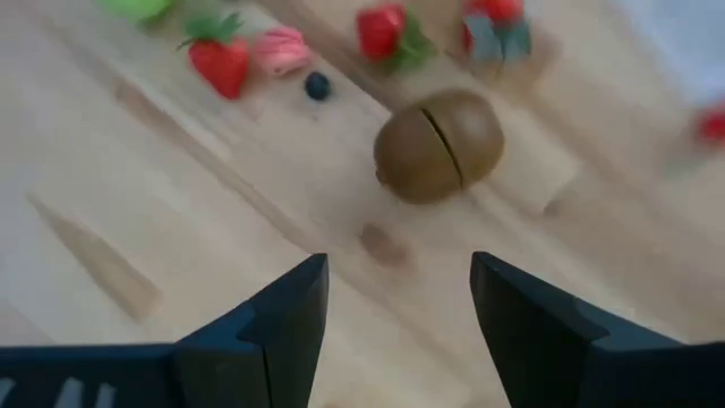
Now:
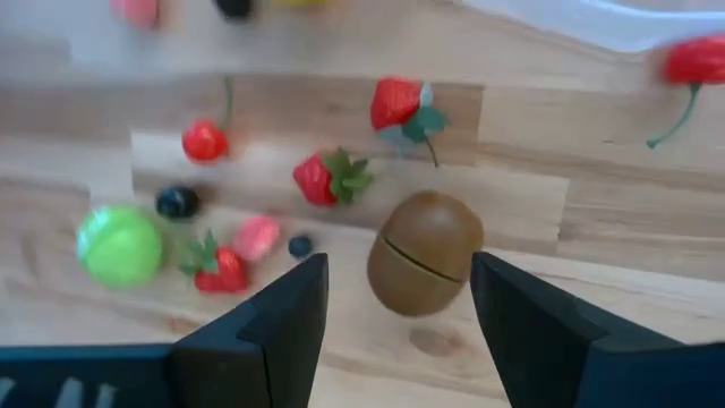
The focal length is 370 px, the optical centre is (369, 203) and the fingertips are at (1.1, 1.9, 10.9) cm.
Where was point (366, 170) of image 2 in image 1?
[431, 48]
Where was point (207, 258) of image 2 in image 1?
[221, 33]
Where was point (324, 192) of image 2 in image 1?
[388, 42]
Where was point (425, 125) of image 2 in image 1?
[514, 37]
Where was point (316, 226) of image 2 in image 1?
[340, 77]
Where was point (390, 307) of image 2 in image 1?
[383, 175]
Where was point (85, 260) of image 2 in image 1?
out of view
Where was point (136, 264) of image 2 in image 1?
out of view
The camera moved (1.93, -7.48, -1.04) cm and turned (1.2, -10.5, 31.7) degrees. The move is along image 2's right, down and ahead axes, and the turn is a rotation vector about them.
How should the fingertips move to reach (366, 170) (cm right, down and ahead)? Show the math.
Same point in image 1: (431, 48)
Lens distortion: small
With the camera's turn undone = (431, 48) rotated by (-1.2, 10.5, -31.7) degrees = (407, 25)
Parallax in y = 25 - 170 = -145 px
Pixels from centre = 25 - 203 = -178 px
Depth = (focal length * move down - pixels from centre * move ahead) / parallax = (370 * (-7.48) - (-178) * (-1.04)) / (-145) = (-2767.6 - 185.12) / (-145) = -2952.72 / (-145) = 20.4 cm
Right of the camera = (x - centre x) * depth / focal length = (366 - 369) * 20.4 / 370 = -0.2 cm
Down from the camera = (y - centre y) * depth / focal length = (170 - 203) * 20.4 / 370 = -1.8 cm
Offset = (right, down, depth) - fingertips = (-0.2, -1.8, 20.4) - (1.1, 1.9, 10.9) = (-1.3, -3.7, 9.5) cm
Between the fingers? no
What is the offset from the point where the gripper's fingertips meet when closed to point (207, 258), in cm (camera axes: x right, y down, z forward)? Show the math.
Same point in image 1: (221, 33)
Lens distortion: small
With the camera's turn undone = (221, 33) rotated by (-1.2, 10.5, -31.7) degrees = (234, 131)
Parallax in y = 131 - 258 = -127 px
Pixels from centre = 131 - 203 = -72 px
Depth = (focal length * move down - pixels from centre * move ahead) / parallax = (370 * (-7.48) - (-72) * (-1.04)) / (-127) = (-2767.6 - 74.88) / (-127) = -2842.48 / (-127) = 22.4 cm
Right of the camera = (x - centre x) * depth / focal length = (207 - 369) * 22.4 / 370 = -9.8 cm
Down from the camera = (y - centre y) * depth / focal length = (258 - 203) * 22.4 / 370 = 3.3 cm
Offset = (right, down, depth) - fingertips = (-9.8, 3.3, 22.4) - (1.1, 1.9, 10.9) = (-10.9, 1.4, 11.5) cm
Between the fingers? no
